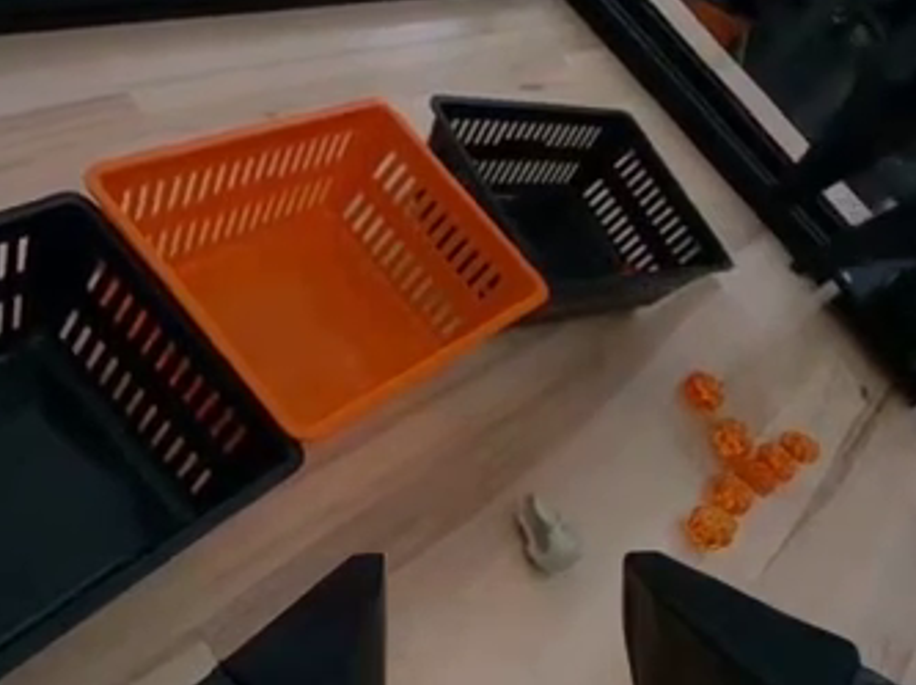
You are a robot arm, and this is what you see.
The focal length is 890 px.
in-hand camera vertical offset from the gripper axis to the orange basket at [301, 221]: 0.5 inches up.
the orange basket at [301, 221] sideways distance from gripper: 2.8 inches left.
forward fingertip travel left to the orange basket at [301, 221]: 12.0 inches.
